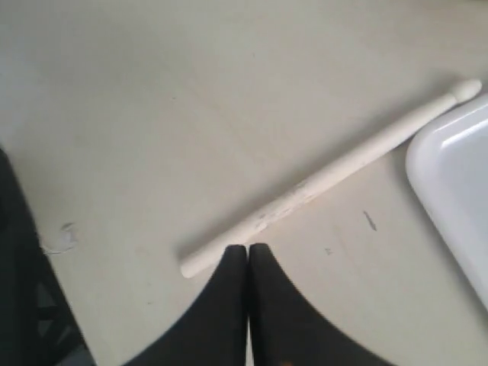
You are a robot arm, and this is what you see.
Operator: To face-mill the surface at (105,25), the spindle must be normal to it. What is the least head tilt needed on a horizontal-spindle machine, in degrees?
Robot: ~90°
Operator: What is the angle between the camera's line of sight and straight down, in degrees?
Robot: ~28°
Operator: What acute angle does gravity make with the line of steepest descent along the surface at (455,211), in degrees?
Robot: ~89°
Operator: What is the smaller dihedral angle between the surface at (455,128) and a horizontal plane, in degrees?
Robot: ~25°
